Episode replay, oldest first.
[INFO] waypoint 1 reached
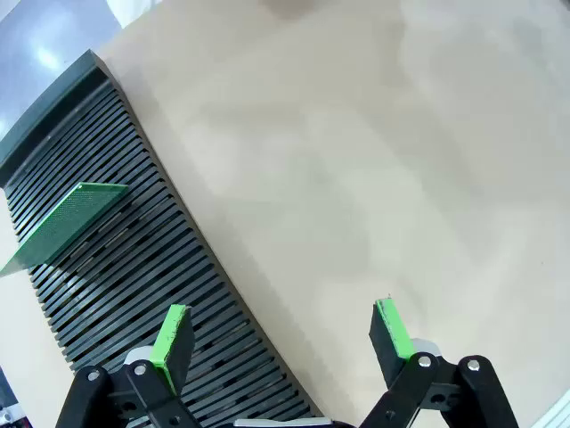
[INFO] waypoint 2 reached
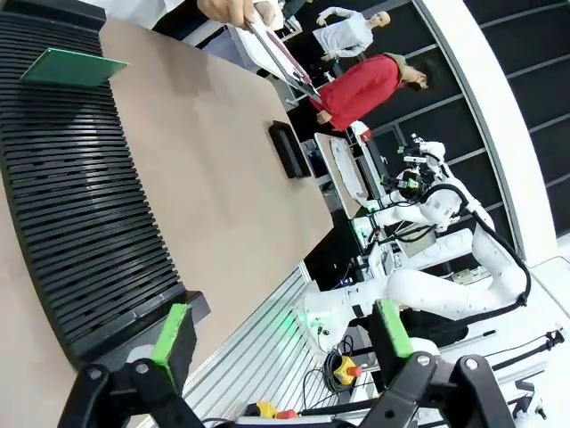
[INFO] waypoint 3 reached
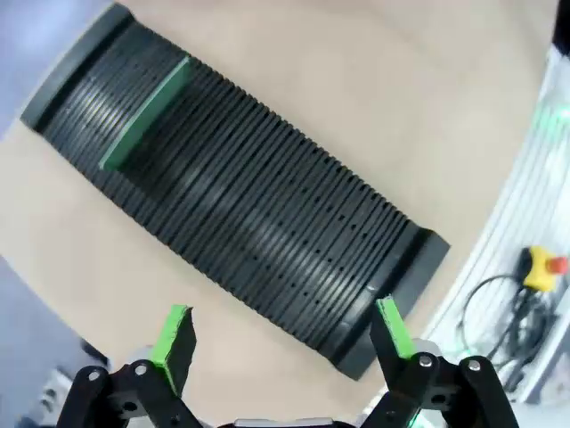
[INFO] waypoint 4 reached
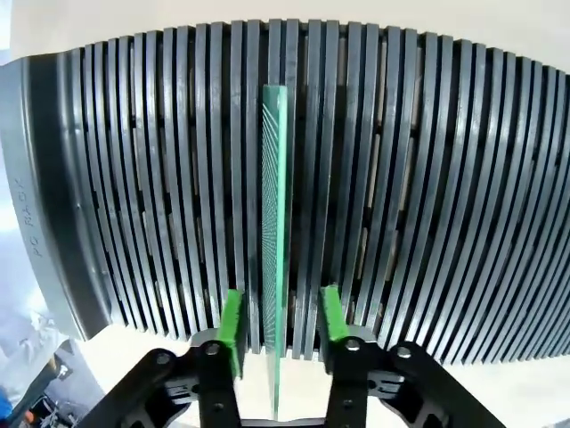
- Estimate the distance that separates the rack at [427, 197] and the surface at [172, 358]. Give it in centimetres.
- ~12.0 cm
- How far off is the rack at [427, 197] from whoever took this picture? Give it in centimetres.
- ~13.2 cm
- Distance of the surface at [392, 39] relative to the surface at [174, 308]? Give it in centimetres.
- ~17.6 cm
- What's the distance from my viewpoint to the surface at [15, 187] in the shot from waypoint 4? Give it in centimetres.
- ~13.2 cm
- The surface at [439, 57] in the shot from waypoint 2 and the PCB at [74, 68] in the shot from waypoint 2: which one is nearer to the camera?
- the PCB at [74, 68] in the shot from waypoint 2
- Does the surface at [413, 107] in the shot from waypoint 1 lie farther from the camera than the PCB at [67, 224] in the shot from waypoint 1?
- yes
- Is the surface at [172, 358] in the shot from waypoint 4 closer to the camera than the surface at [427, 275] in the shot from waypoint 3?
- yes
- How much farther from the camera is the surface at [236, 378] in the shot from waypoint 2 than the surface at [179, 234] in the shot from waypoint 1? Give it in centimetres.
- 40.5 cm
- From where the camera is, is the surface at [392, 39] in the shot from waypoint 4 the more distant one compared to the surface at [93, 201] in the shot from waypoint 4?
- no
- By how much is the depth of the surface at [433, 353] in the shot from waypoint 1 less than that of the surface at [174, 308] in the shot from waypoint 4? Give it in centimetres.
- 7.9 cm
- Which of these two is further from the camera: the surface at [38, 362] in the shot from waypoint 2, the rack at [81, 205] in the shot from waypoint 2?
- the rack at [81, 205] in the shot from waypoint 2
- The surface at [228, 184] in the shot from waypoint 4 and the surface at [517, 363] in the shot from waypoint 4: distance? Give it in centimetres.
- ~23.2 cm
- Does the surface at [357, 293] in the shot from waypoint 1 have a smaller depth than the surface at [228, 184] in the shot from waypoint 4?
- no
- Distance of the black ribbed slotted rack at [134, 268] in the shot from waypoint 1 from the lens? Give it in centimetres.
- ~23.4 cm
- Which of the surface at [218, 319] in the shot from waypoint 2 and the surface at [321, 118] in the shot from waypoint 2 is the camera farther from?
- the surface at [321, 118] in the shot from waypoint 2
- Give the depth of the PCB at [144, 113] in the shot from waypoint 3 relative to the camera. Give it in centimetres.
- ~26.0 cm
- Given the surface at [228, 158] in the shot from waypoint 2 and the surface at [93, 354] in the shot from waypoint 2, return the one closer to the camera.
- the surface at [93, 354] in the shot from waypoint 2
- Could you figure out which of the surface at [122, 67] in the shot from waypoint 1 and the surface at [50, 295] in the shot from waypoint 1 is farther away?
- the surface at [122, 67] in the shot from waypoint 1
